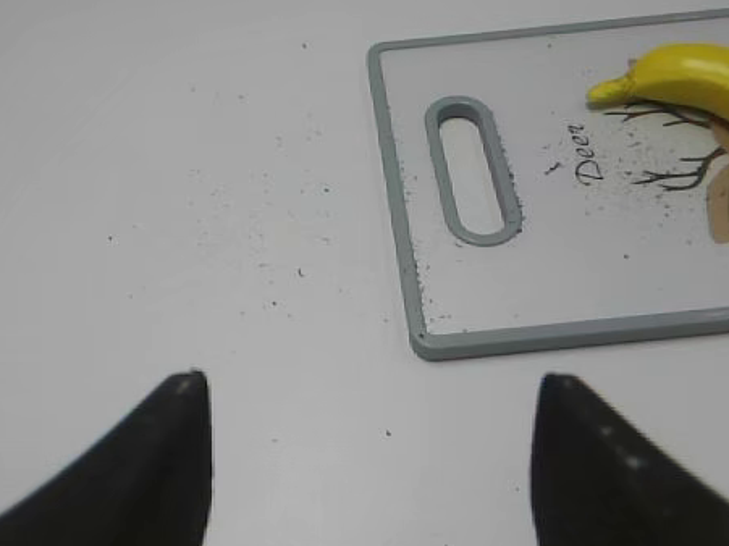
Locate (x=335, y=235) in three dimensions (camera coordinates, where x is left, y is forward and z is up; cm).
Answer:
(1.6, 42.4, 2.0)

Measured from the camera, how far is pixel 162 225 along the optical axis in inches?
17.01

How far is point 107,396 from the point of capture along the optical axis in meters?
0.375

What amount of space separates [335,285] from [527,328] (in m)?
0.098

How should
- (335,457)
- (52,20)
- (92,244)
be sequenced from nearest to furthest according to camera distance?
1. (335,457)
2. (92,244)
3. (52,20)

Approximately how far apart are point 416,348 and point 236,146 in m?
0.172

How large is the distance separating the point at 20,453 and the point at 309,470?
0.427 feet

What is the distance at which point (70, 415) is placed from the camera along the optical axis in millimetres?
370

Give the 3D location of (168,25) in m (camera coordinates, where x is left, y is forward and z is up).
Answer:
(0.133, 0.532, 0.169)

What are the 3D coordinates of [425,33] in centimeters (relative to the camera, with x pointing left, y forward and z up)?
(-4.1, 51.7, 15.9)

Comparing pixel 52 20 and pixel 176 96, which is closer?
pixel 176 96

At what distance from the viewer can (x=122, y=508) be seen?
0.281 ft

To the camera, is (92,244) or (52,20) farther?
(52,20)

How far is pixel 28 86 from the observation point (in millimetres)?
501

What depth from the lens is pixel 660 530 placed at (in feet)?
0.265

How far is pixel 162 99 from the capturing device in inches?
19.31

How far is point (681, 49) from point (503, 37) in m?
0.109

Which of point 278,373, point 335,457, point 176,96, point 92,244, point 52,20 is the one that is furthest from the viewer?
point 52,20

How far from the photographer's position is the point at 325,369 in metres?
0.379

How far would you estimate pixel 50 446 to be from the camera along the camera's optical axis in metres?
0.362

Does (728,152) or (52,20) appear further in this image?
(52,20)

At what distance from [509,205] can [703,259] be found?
9.9cm

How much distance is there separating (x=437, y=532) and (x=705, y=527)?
0.877ft
